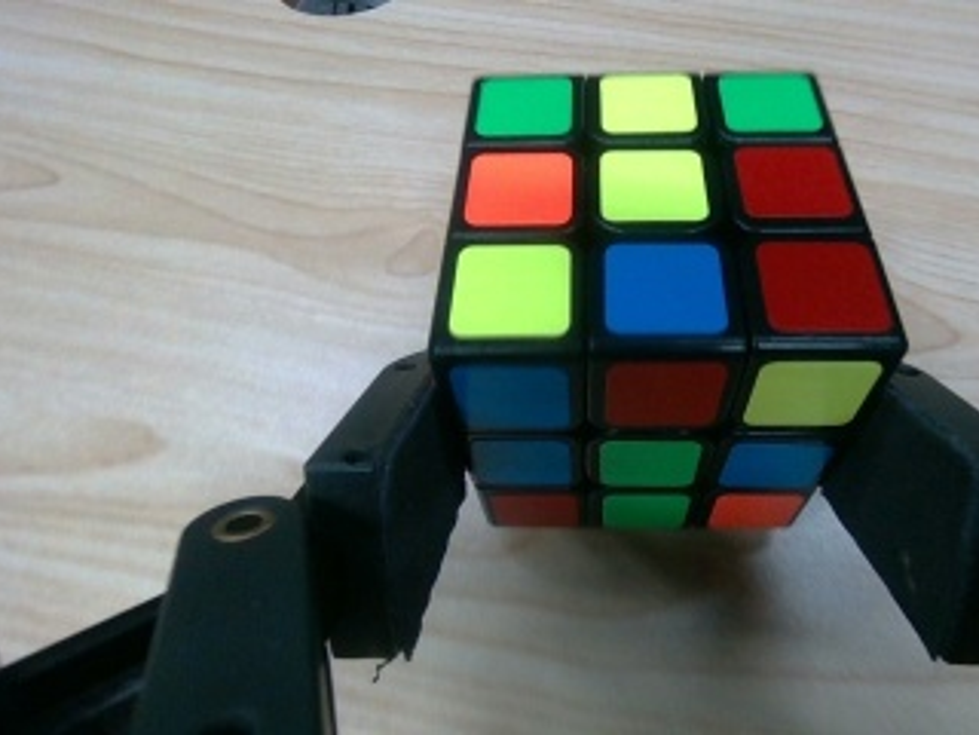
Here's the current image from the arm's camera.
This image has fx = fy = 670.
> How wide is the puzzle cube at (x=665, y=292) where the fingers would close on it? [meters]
roughly 0.049 m
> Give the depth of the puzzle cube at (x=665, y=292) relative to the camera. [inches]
roughly 2.8 in
